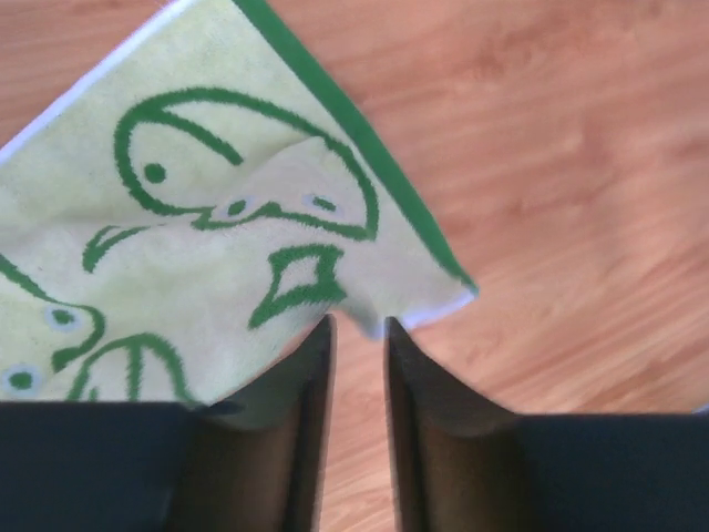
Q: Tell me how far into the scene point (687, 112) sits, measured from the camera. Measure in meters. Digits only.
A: 0.35
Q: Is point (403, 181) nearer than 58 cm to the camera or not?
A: Yes.
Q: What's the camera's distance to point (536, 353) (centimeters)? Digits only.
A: 35
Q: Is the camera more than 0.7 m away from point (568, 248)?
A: No.
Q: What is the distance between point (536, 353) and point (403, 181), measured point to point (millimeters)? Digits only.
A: 183
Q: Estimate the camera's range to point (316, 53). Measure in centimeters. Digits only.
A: 26
